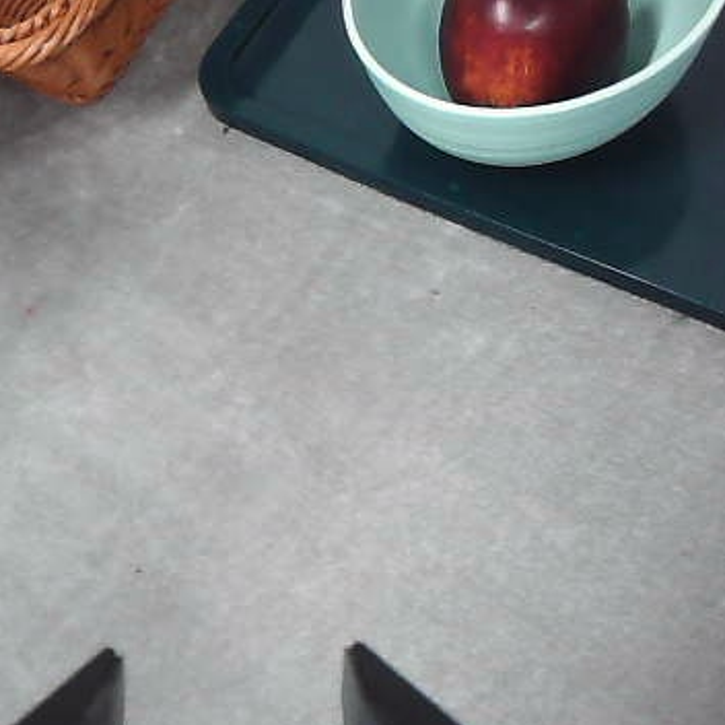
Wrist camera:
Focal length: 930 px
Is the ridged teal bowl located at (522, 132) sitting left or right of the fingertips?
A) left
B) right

B) right

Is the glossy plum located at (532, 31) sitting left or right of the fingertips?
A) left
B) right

B) right

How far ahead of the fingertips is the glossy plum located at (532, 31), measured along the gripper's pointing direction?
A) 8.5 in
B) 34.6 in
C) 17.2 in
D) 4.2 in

A) 8.5 in

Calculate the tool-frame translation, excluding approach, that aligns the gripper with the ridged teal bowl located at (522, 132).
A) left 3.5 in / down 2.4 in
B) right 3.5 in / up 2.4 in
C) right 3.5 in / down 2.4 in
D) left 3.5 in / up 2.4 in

B) right 3.5 in / up 2.4 in

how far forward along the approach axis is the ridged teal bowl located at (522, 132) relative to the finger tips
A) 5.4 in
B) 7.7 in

B) 7.7 in

